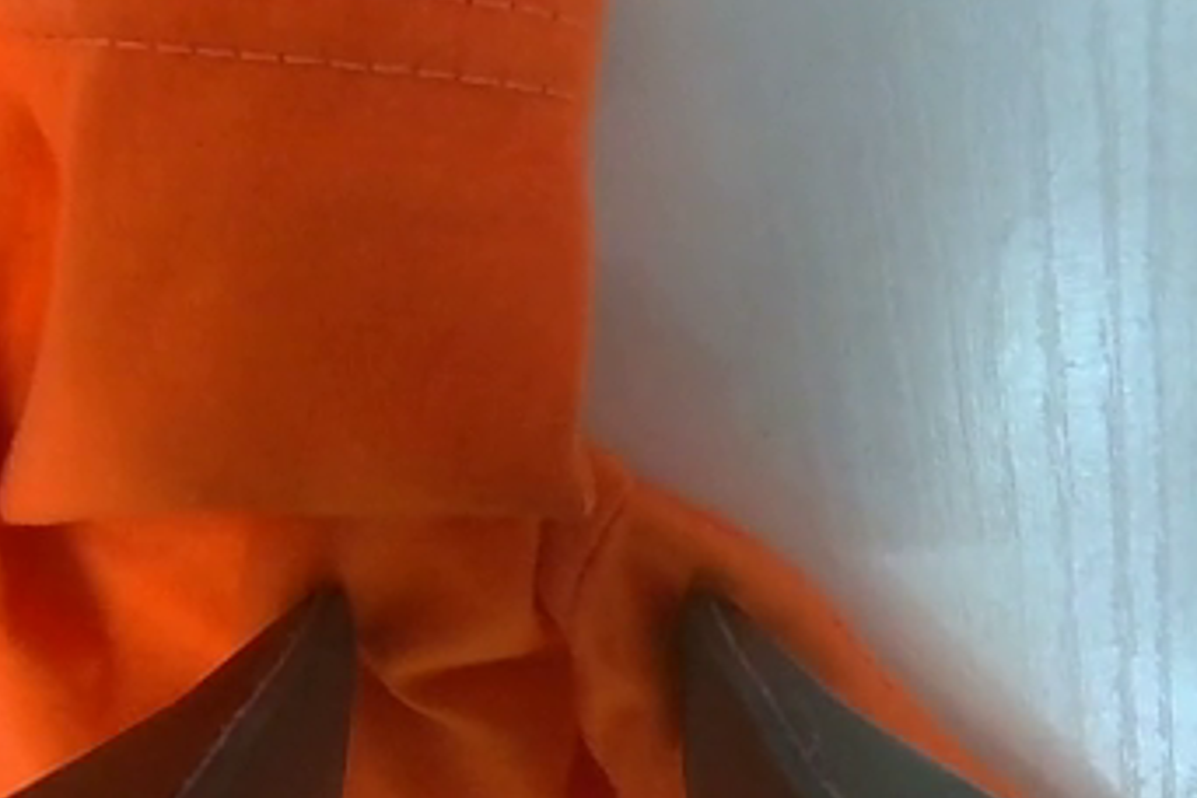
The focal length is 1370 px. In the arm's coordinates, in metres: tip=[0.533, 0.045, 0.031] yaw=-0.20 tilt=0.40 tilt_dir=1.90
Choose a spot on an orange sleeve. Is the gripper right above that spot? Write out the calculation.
Orange sleeve: pixel (267, 211)
Spot straight below the gripper: (502, 634)
Error right in the picture ≈ -0.018 m
Error up in the picture ≈ 0.050 m
Picture right, in the arm's axes = (cos(yaw), sin(yaw)) = (cos(-0.20), sin(-0.20)) = (0.980, -0.199)
Picture up, in the arm's axes = (-sin(yaw), cos(yaw)) = (0.199, 0.980)
Move = error right · picture right + error up · picture up = -0.018 · (0.980, -0.199) + 0.050 · (0.199, 0.980) = (-0.008, 0.053) m
Goal = tip + move = (0.533, 0.045) + (-0.008, 0.053) = (0.525, 0.098) m
Distance to move = √((-0.008)² + 0.053²) = 0.054 m
Lined up (within 0.02 m)? 0.054 ≥ 0.02, so no
